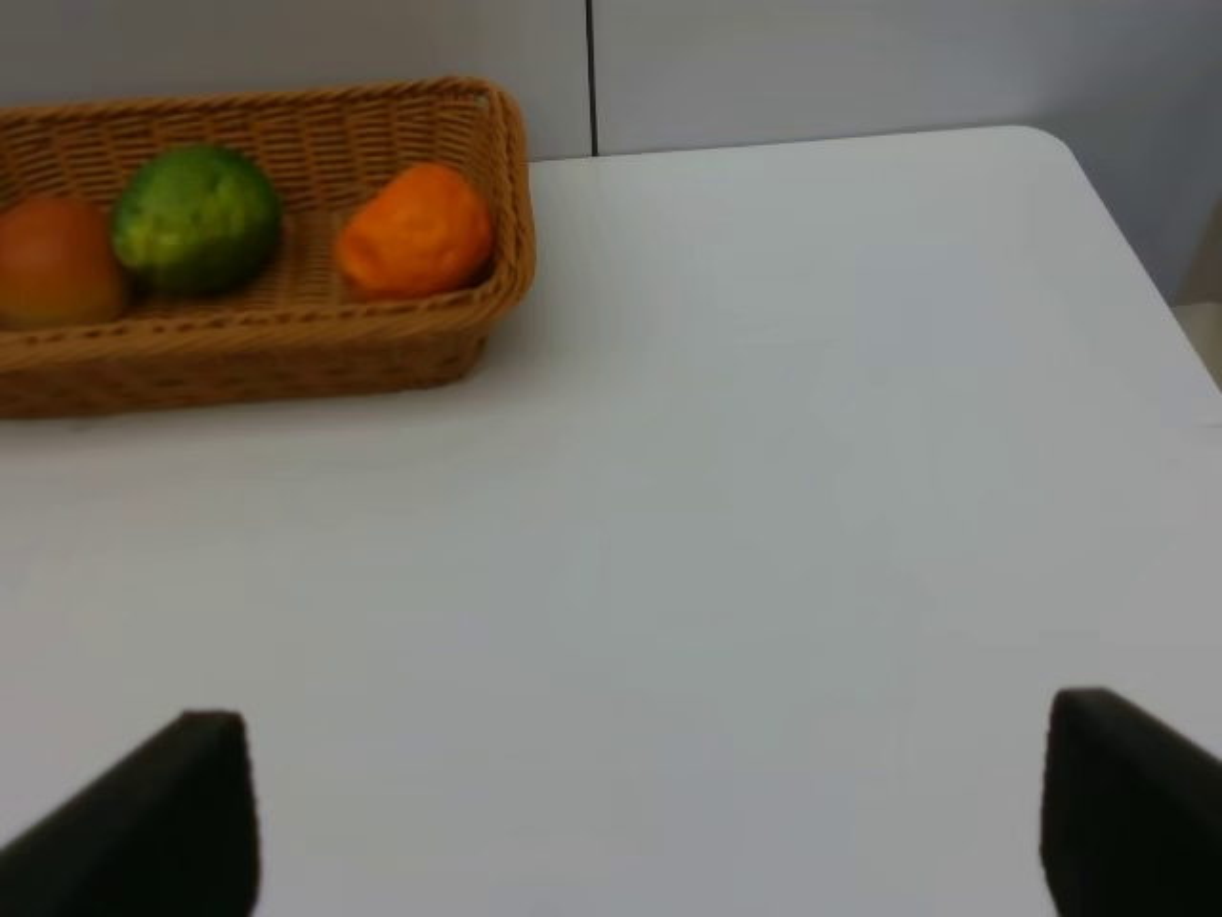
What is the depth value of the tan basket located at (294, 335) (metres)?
0.485 m
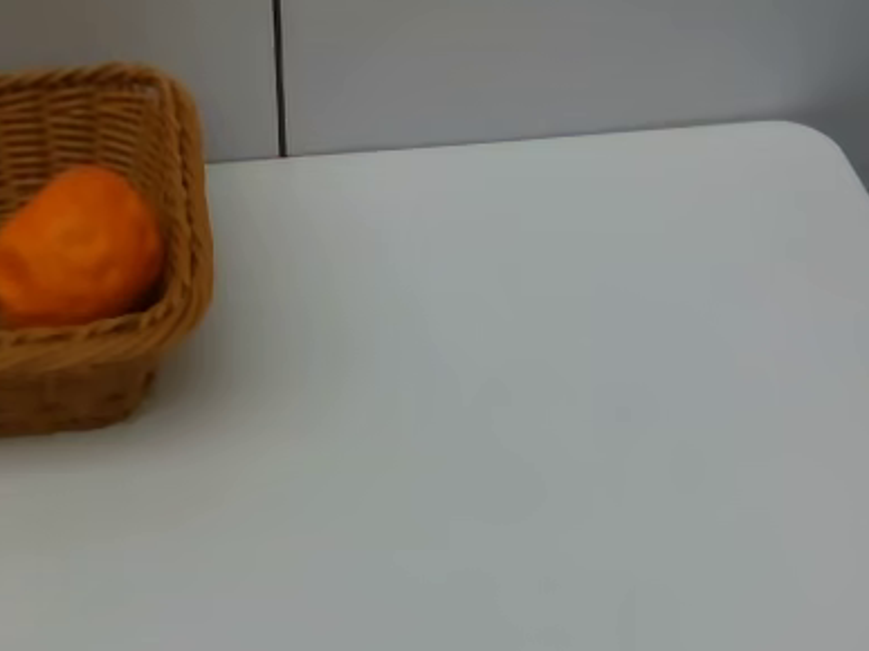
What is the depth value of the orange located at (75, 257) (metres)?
0.514 m
